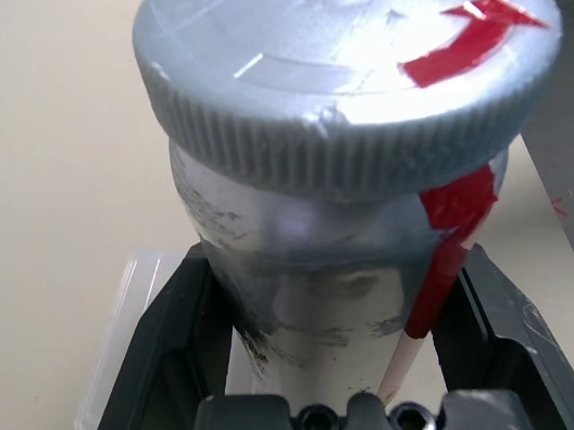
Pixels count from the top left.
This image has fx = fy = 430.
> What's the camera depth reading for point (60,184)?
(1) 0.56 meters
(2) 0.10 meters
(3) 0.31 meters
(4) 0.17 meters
(3)
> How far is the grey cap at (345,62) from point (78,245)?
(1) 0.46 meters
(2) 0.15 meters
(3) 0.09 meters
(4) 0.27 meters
(4)
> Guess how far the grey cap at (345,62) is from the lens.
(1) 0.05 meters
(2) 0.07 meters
(1)
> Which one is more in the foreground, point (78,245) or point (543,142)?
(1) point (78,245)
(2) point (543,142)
(1)
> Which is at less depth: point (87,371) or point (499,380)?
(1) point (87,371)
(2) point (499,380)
(2)
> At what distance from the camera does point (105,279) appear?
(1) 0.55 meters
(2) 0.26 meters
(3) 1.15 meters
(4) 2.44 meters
(2)
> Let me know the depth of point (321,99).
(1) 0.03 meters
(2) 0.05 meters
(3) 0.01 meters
(2)
